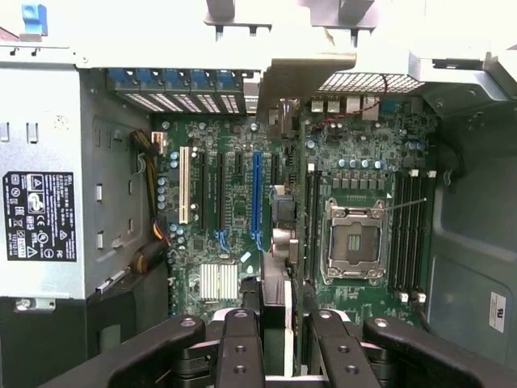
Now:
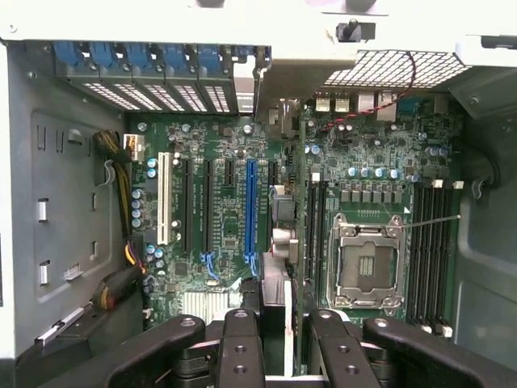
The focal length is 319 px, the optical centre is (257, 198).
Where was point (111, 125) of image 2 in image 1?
[142, 124]
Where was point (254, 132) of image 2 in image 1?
[259, 129]
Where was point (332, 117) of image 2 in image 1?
[325, 117]
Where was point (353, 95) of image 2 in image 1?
[342, 98]
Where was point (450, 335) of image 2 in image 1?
[424, 300]
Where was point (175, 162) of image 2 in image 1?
[193, 154]
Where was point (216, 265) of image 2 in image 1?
[228, 241]
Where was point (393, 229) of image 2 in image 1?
[377, 211]
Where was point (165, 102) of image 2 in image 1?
[186, 105]
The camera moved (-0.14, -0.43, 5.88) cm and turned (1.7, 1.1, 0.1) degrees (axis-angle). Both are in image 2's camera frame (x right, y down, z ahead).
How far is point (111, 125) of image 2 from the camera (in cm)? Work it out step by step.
Same point in image 1: (142, 124)
Lens distortion: small
Without the rotation = (142, 124) rotated by (-1.7, -1.1, -0.1) degrees = (136, 134)
Shift in x = 136 - 111 = 25 px
Pixels from centre = 136 - 257 = -121 px
Depth = (focal length * move right - pixels from centre * move ahead) / shift = (319 * (-0.14) - (-121) * 5.88) / 25 = (-44.66 - (-711.48)) / 25 = 666.82 / 25 = 26.7 cm
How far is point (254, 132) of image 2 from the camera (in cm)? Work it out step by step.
Same point in image 1: (259, 129)
Lens distortion: small
Without the rotation = (259, 129) rotated by (-1.7, -1.1, -0.1) degrees = (253, 139)
Shift in y = 139 - 132 = 7 px, too small to triangulate
Depth by eye ≈ 30.5 cm
